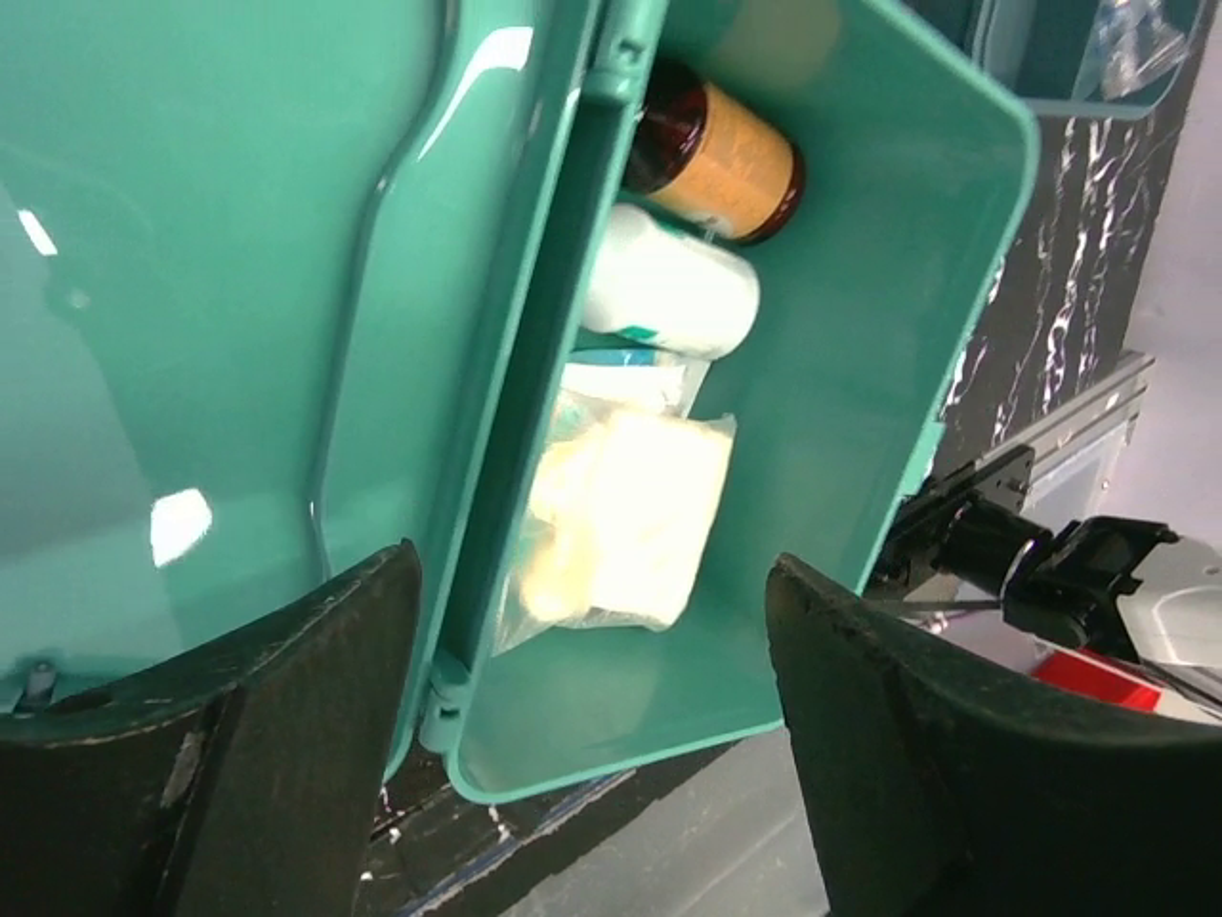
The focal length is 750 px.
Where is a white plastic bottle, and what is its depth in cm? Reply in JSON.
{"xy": [669, 291], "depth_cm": 27.0}
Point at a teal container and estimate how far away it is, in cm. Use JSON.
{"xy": [298, 234], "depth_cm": 15.4}
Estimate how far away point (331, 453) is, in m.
0.181
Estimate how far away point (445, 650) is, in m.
0.179
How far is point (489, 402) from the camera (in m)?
0.155
